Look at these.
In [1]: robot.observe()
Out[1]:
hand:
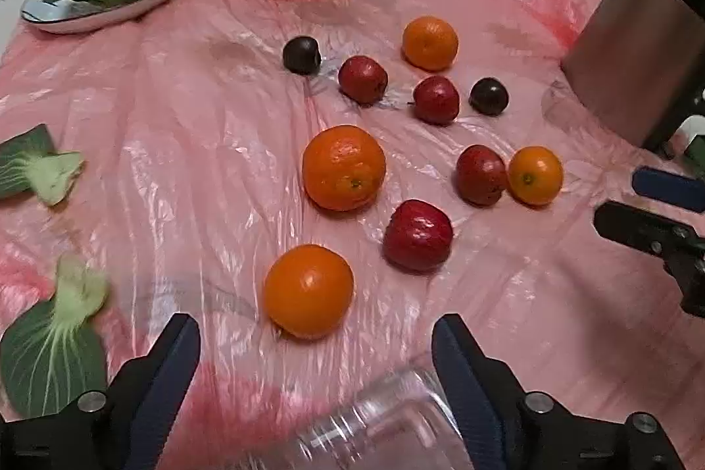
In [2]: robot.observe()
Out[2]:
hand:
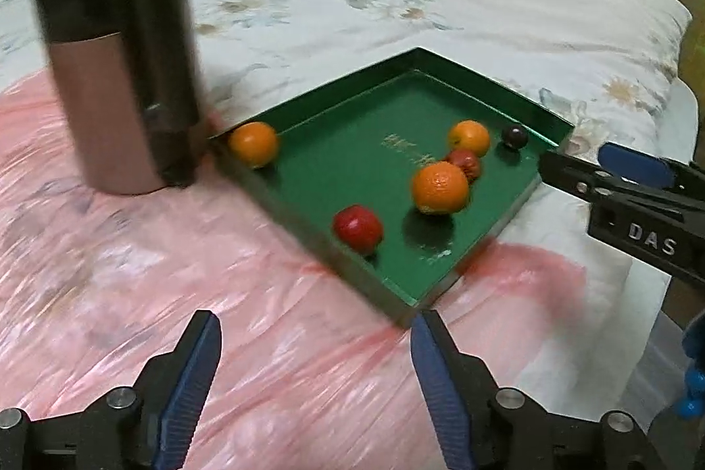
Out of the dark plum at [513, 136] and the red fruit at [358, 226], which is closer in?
the red fruit
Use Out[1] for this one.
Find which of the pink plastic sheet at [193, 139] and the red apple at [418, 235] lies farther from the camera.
the pink plastic sheet
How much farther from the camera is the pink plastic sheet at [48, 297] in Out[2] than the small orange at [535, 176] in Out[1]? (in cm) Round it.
4 cm
